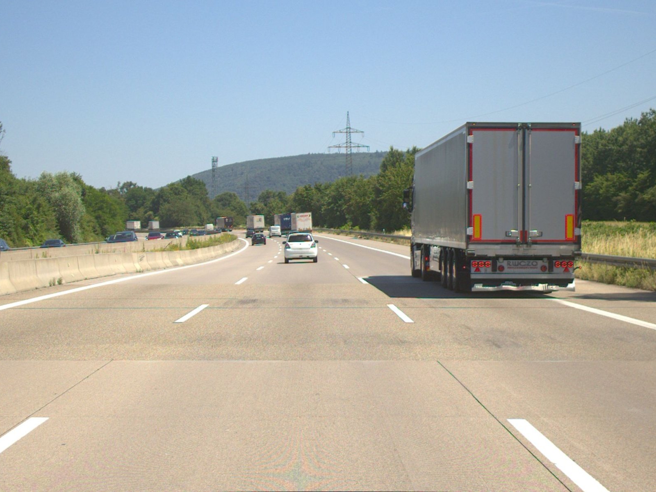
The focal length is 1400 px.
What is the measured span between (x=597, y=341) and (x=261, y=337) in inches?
184

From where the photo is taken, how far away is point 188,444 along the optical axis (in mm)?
9975

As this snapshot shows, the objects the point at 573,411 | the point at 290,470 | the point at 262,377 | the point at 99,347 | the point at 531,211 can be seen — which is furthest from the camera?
the point at 531,211

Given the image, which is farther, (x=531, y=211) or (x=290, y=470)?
(x=531, y=211)

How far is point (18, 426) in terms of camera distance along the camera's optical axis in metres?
10.9

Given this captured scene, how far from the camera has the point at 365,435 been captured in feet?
34.3

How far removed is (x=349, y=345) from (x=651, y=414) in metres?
7.11

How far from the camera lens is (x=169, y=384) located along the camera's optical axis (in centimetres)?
1379

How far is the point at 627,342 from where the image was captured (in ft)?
63.4

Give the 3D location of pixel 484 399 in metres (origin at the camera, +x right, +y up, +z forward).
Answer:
(1.42, -1.38, 12.74)

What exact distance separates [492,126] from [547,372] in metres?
15.7

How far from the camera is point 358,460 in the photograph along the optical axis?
30.6 ft

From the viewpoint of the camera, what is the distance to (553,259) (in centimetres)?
3316

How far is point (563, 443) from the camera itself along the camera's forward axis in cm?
1015

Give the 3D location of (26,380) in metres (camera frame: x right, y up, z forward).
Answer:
(-3.07, -1.35, 14.29)

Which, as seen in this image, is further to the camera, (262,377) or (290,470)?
(262,377)

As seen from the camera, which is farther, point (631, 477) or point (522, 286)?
point (522, 286)

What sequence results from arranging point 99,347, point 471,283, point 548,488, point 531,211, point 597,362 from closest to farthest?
1. point 548,488
2. point 597,362
3. point 99,347
4. point 531,211
5. point 471,283

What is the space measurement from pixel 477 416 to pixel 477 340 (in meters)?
7.89

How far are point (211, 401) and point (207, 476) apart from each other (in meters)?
3.77

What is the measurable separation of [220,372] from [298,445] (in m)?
5.04

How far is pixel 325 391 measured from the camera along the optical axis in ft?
43.7

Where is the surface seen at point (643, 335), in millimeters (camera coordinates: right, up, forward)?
(4552, -1289, 20242)
